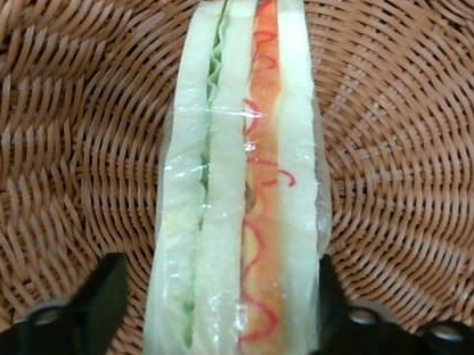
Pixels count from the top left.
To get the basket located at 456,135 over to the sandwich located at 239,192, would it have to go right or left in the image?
Left.
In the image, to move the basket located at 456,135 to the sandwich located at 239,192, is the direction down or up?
Down.
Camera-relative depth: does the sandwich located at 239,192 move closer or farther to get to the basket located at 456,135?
Farther.
